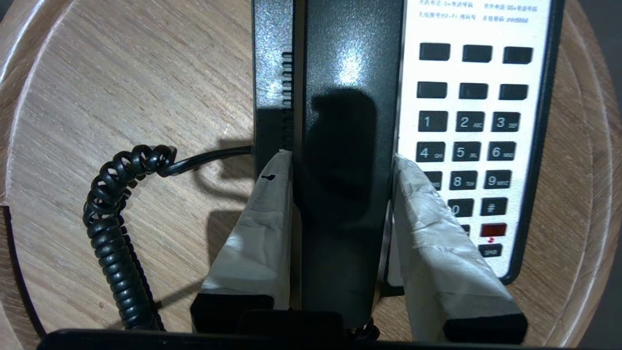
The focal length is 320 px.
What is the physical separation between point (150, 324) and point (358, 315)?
0.120 meters

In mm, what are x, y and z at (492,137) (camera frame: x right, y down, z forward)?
(92, -22, 164)

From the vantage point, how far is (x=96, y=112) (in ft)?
0.579

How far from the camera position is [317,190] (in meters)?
0.139

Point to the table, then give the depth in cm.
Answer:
(122, 82), 17.7 cm

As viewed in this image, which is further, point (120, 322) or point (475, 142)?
point (120, 322)

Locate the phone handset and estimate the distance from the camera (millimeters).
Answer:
[347,122], 132 millimeters

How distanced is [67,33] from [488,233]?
0.256m

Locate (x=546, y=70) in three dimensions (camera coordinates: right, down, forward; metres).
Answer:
(0.118, -0.056, 0.160)

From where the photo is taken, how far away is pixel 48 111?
0.173 metres

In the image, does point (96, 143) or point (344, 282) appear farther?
point (96, 143)

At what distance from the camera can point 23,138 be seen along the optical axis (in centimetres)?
17.2

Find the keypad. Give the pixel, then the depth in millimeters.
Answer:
(466, 146), 163 millimeters

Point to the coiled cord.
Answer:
[114,233]

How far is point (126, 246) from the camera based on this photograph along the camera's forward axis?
0.583ft

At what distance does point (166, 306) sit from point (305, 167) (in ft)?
0.445

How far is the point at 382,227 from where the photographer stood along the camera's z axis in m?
0.146

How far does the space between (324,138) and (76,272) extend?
0.547 feet

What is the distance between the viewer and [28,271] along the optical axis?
17.6 centimetres

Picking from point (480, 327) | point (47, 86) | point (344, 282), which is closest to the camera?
point (480, 327)

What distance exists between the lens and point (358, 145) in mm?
136
